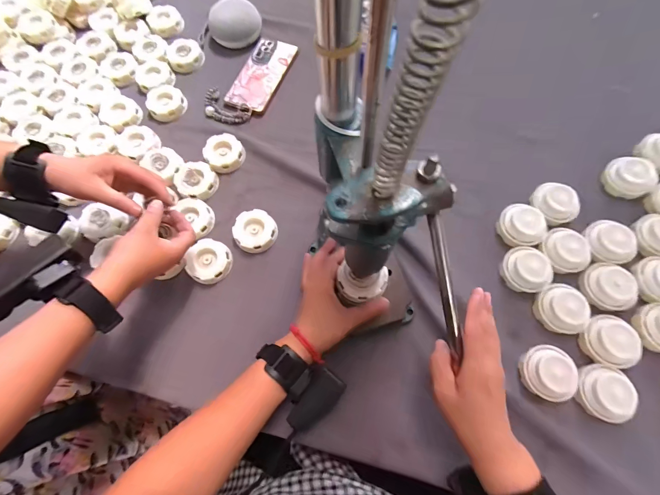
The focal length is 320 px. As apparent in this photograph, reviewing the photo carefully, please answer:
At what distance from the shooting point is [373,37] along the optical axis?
54.9 cm

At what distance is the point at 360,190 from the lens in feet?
0.66

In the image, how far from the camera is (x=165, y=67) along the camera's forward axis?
0.58 metres

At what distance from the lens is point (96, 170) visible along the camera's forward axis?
37.8cm

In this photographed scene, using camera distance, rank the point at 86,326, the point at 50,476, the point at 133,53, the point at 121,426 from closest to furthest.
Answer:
the point at 86,326, the point at 50,476, the point at 121,426, the point at 133,53

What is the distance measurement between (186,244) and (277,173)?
0.19m

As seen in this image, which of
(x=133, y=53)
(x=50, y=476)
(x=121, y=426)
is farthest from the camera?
(x=133, y=53)

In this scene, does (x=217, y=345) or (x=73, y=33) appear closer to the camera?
(x=217, y=345)

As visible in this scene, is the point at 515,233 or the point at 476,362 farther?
the point at 515,233

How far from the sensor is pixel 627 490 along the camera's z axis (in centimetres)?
37.0

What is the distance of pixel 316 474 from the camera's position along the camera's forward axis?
0.39 meters

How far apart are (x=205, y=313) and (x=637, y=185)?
2.136 ft

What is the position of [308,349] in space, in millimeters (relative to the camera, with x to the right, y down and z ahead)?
(-25, 119, 371)

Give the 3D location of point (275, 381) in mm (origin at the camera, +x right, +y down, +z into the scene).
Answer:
(-59, 144, 345)

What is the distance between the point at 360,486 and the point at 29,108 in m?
0.78

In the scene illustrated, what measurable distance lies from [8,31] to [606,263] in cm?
106.4

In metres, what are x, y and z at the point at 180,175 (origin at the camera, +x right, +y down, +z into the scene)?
(-0.235, -0.113, 0.502)

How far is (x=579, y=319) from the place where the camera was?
0.39 m

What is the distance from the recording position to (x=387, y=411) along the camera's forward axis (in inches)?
15.73

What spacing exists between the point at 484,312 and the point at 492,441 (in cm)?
11.9

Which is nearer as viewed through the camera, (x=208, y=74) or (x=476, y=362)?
(x=476, y=362)

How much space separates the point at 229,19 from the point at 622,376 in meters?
0.79

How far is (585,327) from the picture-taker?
412 millimetres
